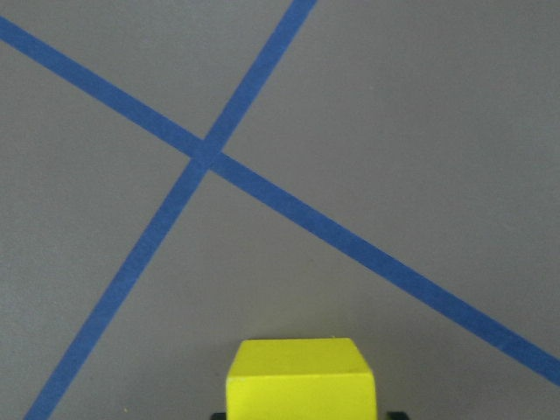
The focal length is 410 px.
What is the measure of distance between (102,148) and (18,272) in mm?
71

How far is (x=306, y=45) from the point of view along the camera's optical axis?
19.0 cm

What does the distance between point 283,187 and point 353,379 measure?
0.09m

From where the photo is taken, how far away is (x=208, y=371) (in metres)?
0.18

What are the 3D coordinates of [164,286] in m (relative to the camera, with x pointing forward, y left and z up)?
(0.188, 0.054, -0.035)

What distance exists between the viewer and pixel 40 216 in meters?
0.19

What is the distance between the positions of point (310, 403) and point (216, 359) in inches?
2.69

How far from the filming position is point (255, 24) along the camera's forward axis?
0.19 m

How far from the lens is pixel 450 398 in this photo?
179mm

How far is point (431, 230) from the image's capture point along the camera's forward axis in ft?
0.60

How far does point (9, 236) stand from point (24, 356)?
57mm

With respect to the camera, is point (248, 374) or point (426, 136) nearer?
point (248, 374)

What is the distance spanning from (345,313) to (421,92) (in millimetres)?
107

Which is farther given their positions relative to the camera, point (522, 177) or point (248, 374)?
point (522, 177)

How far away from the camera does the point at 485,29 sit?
0.19m

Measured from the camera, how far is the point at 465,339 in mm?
180

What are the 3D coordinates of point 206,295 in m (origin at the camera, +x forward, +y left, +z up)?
(0.186, 0.034, -0.038)

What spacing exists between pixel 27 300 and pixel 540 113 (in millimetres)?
252

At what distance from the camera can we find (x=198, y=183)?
7.46 inches

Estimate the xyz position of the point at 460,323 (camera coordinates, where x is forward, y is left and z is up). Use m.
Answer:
(0.180, -0.080, -0.050)
